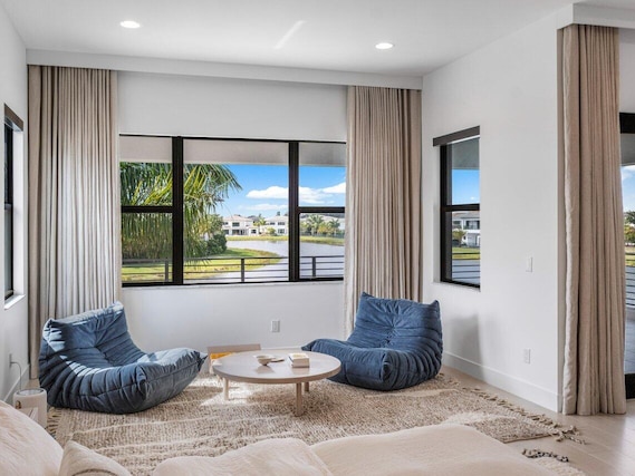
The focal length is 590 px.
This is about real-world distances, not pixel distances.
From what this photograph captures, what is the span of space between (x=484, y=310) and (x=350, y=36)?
2515 mm

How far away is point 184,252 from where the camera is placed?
575 cm

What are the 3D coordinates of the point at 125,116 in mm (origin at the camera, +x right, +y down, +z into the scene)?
(-1763, -1117, 5418)

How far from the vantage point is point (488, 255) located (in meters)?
5.01

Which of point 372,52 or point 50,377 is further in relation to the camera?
point 372,52

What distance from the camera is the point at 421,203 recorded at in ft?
20.1

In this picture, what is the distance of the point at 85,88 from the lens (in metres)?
5.20

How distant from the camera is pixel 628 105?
442 cm

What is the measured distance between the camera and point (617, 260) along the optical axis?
4.20 metres

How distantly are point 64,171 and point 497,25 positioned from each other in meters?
3.76

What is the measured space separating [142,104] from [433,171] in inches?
113

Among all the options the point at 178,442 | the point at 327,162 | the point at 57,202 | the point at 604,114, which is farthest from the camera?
the point at 327,162

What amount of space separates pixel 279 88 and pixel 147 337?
8.88 feet

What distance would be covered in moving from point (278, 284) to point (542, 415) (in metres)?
2.73

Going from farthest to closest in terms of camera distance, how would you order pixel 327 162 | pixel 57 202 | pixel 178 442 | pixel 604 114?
pixel 327 162 → pixel 57 202 → pixel 604 114 → pixel 178 442

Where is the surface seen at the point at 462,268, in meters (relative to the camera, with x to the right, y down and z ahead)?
(1.37, 0.28, 5.64)

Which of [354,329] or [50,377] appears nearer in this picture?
[50,377]

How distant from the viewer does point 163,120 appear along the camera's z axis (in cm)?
552

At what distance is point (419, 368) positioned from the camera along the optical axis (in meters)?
4.74

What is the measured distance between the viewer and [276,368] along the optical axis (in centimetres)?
416

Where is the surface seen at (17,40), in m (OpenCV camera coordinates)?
(-2.33, -1.53, 4.56)

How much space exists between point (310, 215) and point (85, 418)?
9.93ft
